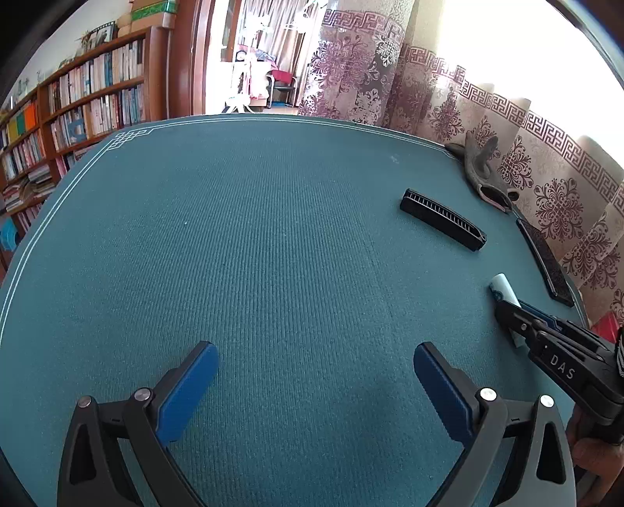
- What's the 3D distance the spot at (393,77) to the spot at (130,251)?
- 55.0 cm
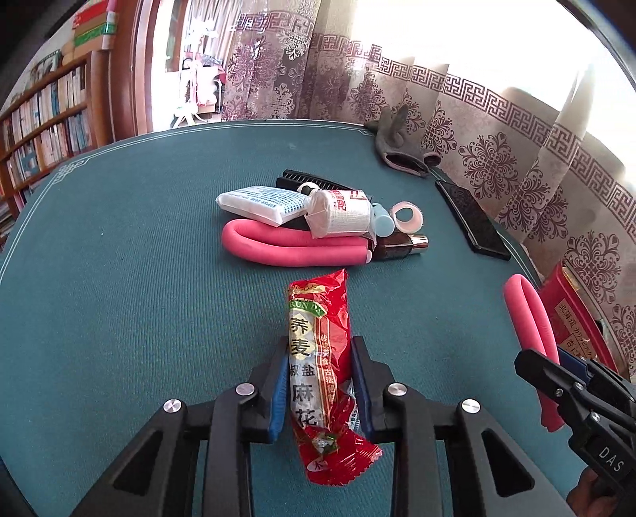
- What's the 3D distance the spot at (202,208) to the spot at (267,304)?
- 12.5 cm
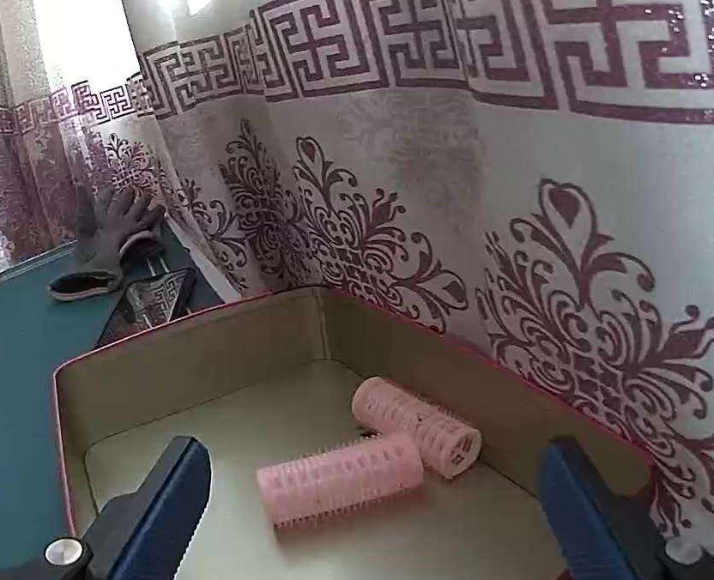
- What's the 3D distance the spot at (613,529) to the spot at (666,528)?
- 11.0 cm
